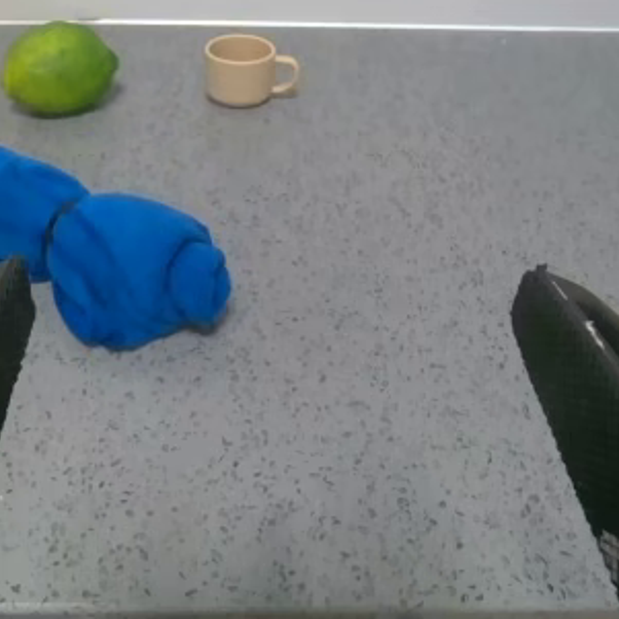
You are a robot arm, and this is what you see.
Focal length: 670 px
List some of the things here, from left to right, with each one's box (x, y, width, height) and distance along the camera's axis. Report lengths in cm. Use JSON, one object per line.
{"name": "green lime", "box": [2, 21, 117, 94], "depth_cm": 48.0}
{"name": "beige cup", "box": [206, 35, 94, 72], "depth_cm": 50.3}

